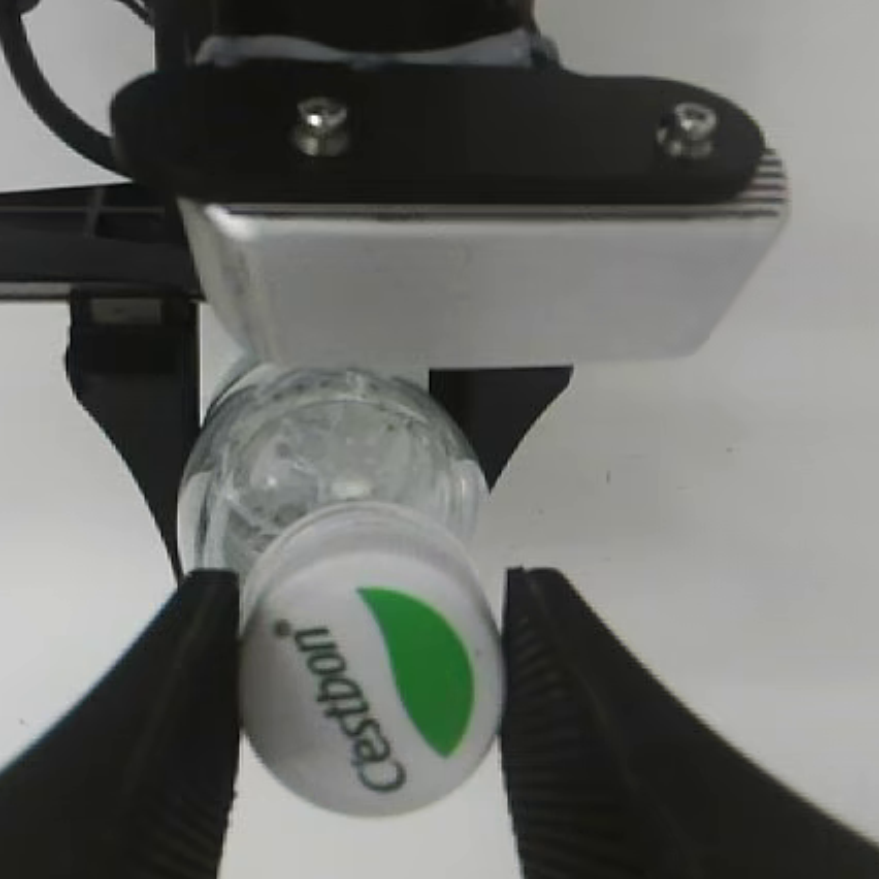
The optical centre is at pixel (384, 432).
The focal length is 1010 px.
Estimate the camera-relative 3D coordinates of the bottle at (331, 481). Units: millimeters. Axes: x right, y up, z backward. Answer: -9, -8, -164
